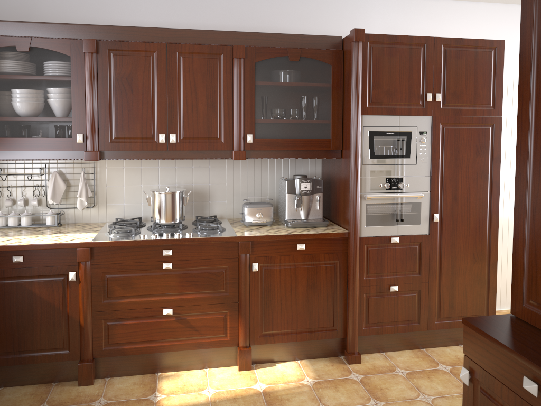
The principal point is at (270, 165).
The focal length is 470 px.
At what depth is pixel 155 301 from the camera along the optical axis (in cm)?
270

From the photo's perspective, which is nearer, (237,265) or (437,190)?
(237,265)

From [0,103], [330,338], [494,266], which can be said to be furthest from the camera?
[494,266]

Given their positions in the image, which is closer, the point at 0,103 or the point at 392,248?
the point at 0,103

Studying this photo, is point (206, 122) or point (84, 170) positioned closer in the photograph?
point (206, 122)

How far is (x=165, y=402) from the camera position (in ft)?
8.06

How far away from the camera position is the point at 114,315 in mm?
2662

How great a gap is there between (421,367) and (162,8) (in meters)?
2.84

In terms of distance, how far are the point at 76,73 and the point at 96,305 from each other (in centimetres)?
132

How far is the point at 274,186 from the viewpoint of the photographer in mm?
3393

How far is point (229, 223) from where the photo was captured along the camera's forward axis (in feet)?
10.3

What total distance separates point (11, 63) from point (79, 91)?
383 mm

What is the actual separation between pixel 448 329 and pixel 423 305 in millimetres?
272

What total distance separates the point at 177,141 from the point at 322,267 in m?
1.17

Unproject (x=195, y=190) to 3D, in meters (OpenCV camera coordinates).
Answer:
(-0.53, 0.18, 3.28)

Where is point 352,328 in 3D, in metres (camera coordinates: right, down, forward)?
(0.51, 1.00, 2.87)

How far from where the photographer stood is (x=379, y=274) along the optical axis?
2973 millimetres

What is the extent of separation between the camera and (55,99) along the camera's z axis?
2.65 m

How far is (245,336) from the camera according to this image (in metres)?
2.79

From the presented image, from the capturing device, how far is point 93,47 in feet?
8.63

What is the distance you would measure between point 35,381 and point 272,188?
186 centimetres

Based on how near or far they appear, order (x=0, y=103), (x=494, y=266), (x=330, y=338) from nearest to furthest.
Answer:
1. (x=0, y=103)
2. (x=330, y=338)
3. (x=494, y=266)

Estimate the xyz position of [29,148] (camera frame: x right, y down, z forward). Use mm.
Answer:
(-1359, -95, 2631)
